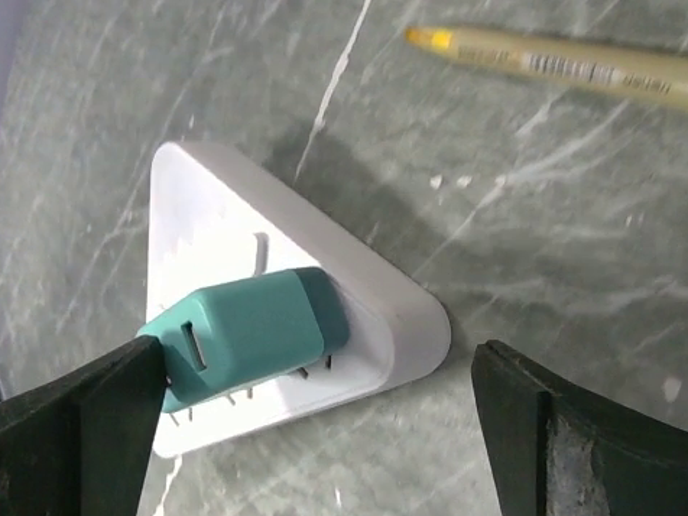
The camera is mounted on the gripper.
<question>If the camera had to dodge the teal plug, which way should it dodge, right or left?</question>
<answer>Right</answer>
<question>What sign is the teal plug's horizontal offset from centre if leftward counts as positive, positive or negative?</question>
<answer>Positive</answer>
